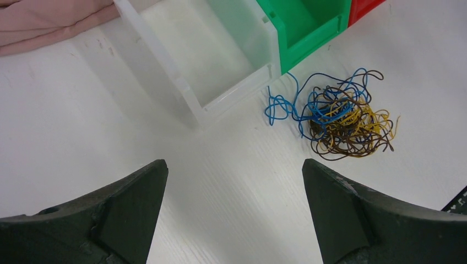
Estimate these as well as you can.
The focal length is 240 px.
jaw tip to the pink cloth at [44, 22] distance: 264 millimeters
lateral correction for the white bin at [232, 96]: Left: 3 millimeters
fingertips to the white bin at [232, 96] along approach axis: 125 millimeters
